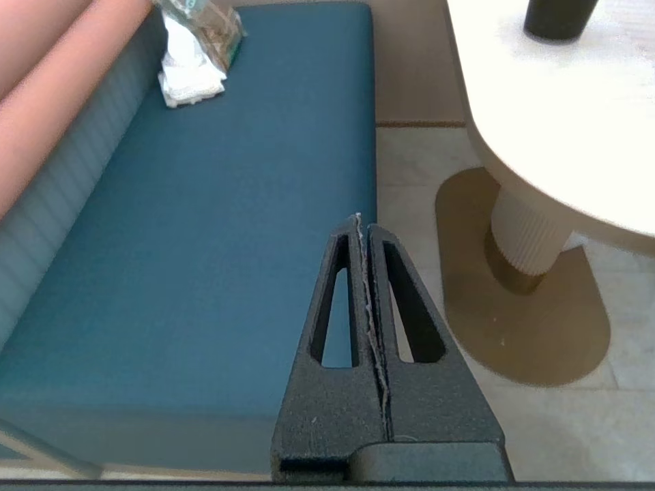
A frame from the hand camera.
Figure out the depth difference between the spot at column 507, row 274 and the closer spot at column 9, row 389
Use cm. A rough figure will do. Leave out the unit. 50
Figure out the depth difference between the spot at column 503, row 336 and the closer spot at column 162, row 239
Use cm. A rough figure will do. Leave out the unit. 32
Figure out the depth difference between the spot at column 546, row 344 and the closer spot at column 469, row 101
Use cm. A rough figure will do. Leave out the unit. 58
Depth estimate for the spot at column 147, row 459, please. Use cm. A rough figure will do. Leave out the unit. 72
